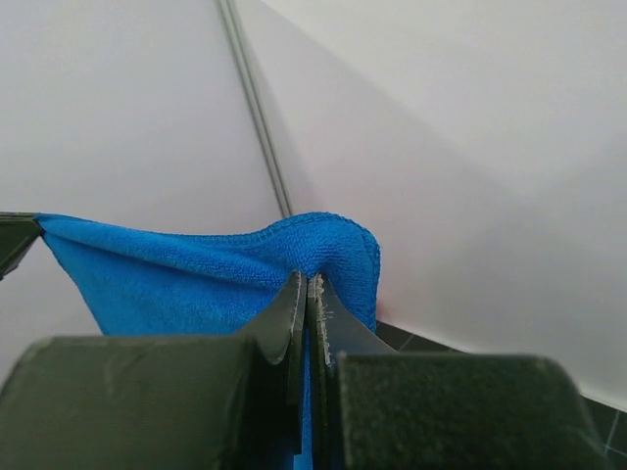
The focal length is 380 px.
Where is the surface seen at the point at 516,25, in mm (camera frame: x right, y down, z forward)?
(290, -300, 545)

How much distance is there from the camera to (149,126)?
0.828 meters

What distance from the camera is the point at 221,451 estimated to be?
0.032 metres

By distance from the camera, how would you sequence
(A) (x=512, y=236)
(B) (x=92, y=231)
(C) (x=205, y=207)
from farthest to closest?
(C) (x=205, y=207), (A) (x=512, y=236), (B) (x=92, y=231)

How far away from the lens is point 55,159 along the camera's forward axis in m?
0.717

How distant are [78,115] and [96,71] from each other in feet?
0.302

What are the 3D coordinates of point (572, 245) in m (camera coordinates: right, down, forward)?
(0.426, 0.018, 0.628)

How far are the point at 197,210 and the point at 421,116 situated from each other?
0.561 m

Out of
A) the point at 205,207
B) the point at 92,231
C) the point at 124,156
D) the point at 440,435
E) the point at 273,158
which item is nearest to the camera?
the point at 440,435

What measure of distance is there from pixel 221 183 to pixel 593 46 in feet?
2.546

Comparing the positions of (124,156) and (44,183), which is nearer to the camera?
(44,183)

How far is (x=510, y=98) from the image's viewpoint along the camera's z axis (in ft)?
1.944

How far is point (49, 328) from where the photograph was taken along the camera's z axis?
75.5 centimetres

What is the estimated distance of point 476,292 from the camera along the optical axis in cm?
80.9

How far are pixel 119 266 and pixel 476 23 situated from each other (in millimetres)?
604

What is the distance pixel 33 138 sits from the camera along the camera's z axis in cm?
69.0

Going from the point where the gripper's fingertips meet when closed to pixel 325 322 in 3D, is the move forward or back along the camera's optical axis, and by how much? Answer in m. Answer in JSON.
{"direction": "back", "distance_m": 0.057}

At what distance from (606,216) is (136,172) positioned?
872 mm

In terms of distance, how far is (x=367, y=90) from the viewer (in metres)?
0.764

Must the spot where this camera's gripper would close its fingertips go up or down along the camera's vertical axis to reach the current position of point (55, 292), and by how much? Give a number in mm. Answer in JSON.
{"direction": "down", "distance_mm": 96}

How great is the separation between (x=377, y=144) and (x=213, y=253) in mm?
683

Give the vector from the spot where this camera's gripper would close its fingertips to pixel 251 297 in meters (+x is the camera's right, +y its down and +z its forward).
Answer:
(-0.026, 0.010, 0.021)

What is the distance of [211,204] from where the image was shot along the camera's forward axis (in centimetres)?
96.2

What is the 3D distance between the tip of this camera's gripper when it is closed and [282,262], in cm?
1.2

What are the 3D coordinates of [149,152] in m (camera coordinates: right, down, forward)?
(-0.363, -0.180, 0.837)

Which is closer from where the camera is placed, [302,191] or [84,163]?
[84,163]

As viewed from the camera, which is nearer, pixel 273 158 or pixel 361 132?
pixel 361 132
